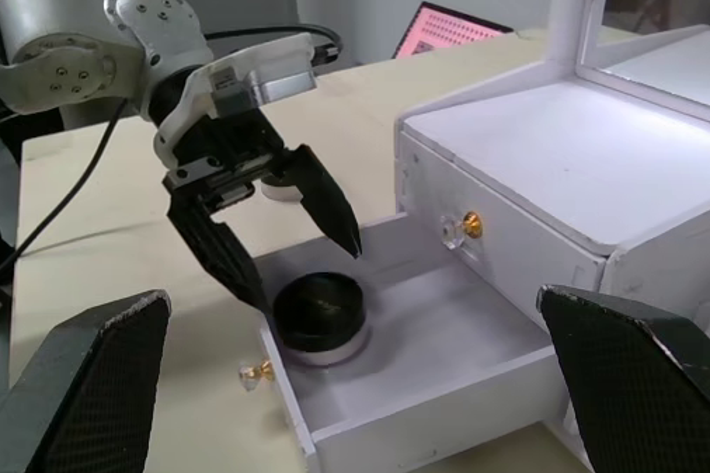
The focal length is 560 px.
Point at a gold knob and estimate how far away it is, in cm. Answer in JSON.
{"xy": [472, 225], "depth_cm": 27.8}
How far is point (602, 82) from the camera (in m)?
0.34
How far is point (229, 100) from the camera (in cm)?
25.6
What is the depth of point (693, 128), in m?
0.28
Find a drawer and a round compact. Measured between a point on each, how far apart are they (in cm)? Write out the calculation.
Drawer: pixel (519, 254), depth ≈ 25.4 cm
Round compact: pixel (320, 309), depth ≈ 30.9 cm
Difference across the image ≈ 9.5 cm
Depth difference = 30.9 - 25.4 = 5.5 cm
Distance = sqrt(difference across the image^2 + depth difference^2) = sqrt(9.5^2 + 5.5^2) = 11.0 cm
